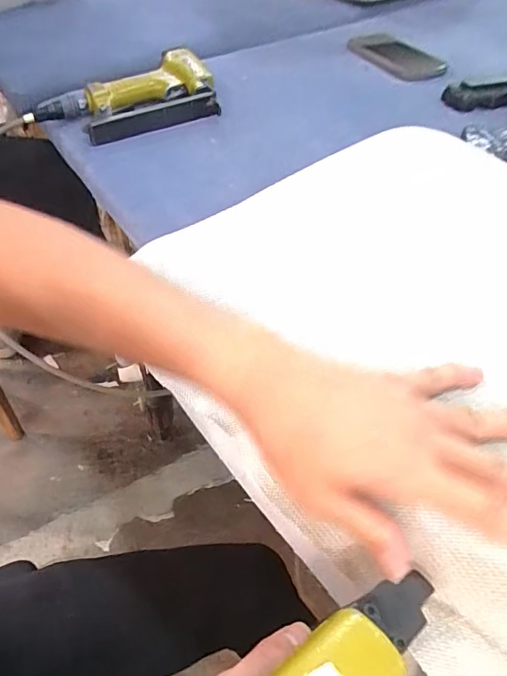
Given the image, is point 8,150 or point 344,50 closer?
point 8,150

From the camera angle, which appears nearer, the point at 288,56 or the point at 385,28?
the point at 288,56

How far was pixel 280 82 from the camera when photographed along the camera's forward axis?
82.4cm

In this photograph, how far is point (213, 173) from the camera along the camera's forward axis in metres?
0.635

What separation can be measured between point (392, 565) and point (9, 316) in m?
0.286

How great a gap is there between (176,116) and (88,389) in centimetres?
81.4

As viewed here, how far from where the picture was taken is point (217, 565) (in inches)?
20.05

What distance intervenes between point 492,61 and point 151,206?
2.180 ft

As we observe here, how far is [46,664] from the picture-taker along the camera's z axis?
1.284ft

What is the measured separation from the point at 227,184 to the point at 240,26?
460 mm

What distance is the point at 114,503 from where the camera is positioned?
1.078 metres

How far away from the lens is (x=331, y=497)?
10.20 inches

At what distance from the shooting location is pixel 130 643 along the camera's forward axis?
0.421 m

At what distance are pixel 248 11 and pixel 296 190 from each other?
63.1cm

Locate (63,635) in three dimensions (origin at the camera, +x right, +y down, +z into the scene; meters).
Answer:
(-0.185, 0.292, 0.412)

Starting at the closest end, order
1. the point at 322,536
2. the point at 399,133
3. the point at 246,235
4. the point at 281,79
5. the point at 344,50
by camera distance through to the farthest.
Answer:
the point at 322,536 → the point at 246,235 → the point at 399,133 → the point at 281,79 → the point at 344,50

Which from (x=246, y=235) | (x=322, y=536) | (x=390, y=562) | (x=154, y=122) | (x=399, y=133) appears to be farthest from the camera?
(x=154, y=122)

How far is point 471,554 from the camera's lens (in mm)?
272

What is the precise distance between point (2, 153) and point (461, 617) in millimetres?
747

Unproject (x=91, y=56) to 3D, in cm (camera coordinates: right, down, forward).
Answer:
(-28.0, -45.6, 87.2)

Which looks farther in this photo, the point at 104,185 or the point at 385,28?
the point at 385,28

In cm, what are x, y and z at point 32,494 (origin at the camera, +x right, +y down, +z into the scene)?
(-53.8, 38.6, 107.2)

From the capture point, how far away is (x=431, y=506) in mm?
248
